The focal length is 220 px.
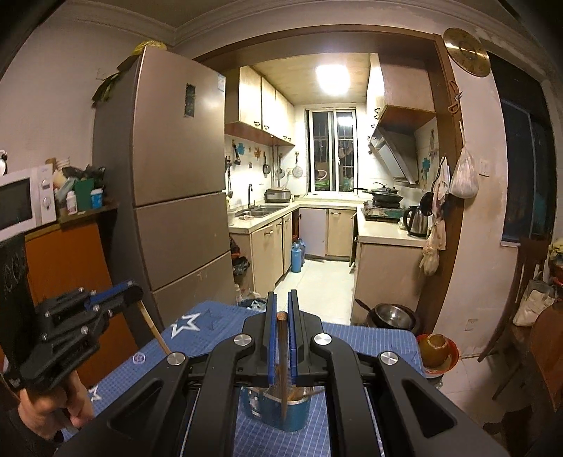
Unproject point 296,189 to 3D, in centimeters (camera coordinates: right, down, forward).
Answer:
(23.3, -60.3, 336.0)

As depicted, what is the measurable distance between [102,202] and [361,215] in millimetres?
2097

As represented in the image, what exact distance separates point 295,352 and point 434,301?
144.9 cm

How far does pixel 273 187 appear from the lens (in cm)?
337.1

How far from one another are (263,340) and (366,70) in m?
2.455

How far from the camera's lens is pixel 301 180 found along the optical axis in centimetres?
331.7

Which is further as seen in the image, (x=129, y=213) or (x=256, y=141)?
(x=256, y=141)

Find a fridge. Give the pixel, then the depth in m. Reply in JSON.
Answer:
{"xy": [176, 176], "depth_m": 0.832}

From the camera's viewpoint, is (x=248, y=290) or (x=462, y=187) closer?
(x=462, y=187)

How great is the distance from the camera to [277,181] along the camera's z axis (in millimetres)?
3397

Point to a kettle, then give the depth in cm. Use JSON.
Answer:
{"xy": [416, 218], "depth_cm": 133.3}

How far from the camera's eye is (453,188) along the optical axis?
2.710 feet

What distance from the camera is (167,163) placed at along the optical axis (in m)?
0.776

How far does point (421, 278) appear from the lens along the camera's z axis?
127.4 centimetres

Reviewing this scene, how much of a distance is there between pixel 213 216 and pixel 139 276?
0.488 m

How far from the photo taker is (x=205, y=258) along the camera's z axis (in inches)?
41.17

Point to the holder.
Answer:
(282, 409)

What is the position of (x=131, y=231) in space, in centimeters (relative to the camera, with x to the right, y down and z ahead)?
(-60.6, 0.3, 72.6)

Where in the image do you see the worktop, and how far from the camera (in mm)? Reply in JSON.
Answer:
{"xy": [370, 338], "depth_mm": 541}

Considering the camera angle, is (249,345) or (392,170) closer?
(249,345)

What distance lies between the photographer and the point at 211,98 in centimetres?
94.2

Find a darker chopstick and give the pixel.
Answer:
(282, 359)
